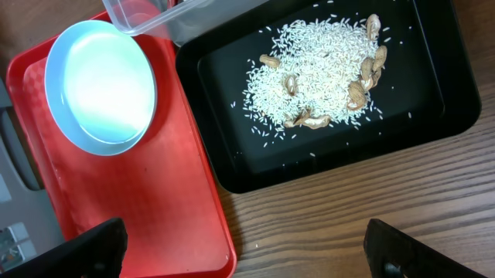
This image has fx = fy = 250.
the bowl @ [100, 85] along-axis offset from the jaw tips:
0.29 m
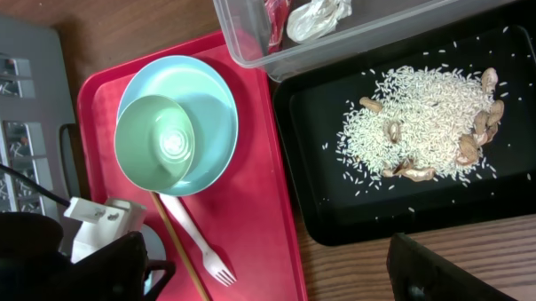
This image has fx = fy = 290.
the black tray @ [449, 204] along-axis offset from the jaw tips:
0.18 m
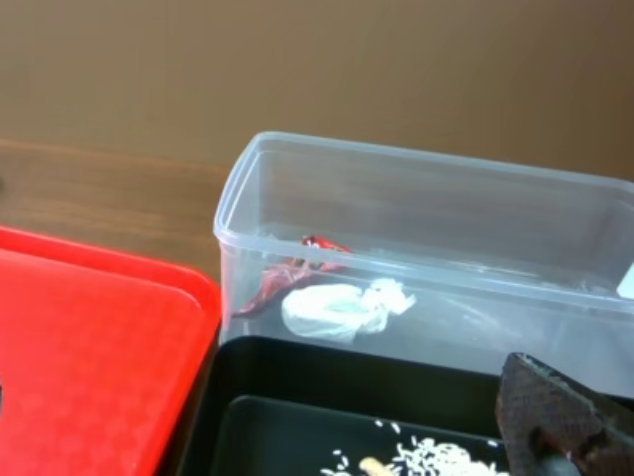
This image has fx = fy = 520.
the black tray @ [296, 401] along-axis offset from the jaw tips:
0.16 m
